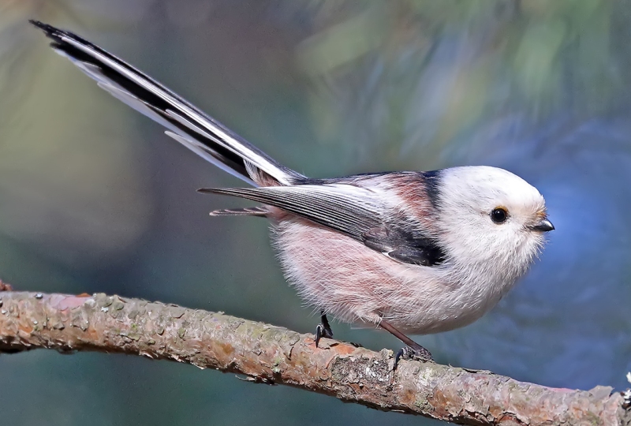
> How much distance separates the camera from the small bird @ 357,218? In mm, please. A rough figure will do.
255 millimeters
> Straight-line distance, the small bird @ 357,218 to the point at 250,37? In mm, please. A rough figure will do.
79 millimeters
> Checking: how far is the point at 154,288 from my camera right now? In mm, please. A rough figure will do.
286 millimeters
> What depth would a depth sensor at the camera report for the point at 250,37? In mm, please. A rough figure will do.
302 millimeters
